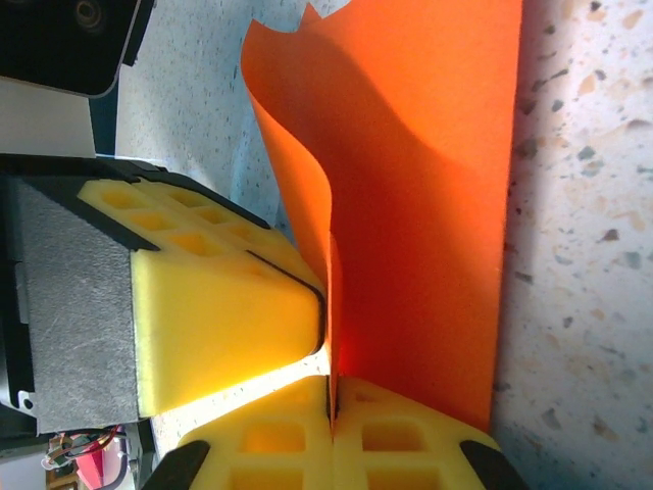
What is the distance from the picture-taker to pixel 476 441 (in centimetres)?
6.1

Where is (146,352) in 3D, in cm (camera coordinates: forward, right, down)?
(7.6, -3.5, 2.0)

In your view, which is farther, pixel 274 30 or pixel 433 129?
pixel 274 30

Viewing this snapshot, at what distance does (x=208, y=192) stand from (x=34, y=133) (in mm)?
48

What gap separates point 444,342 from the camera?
78 millimetres

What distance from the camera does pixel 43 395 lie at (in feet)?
0.287

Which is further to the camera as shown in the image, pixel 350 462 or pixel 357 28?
pixel 357 28

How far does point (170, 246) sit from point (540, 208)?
6.8 centimetres

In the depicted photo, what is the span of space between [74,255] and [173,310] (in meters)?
0.023

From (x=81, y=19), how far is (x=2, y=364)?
0.293ft

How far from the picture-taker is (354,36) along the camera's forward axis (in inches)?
3.81

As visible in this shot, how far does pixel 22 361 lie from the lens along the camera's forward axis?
0.327 ft

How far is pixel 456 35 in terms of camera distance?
0.073 metres

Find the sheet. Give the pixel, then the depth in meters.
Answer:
(430,204), 0.080 meters

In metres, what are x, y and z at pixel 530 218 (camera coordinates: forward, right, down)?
(0.065, 0.033, -0.005)

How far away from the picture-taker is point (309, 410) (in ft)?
0.235

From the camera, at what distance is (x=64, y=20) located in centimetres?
10.0

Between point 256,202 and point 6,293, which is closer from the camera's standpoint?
point 6,293
